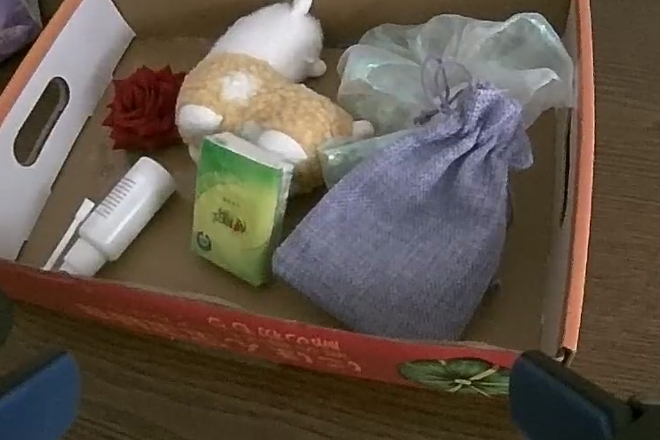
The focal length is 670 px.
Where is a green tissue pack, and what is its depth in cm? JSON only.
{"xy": [244, 186], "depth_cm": 32.1}
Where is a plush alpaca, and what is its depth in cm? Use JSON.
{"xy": [244, 90], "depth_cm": 34.9}
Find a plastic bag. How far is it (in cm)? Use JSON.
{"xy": [516, 53], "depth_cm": 31.4}
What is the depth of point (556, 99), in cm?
30.1
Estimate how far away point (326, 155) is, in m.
0.330
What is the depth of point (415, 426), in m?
0.291
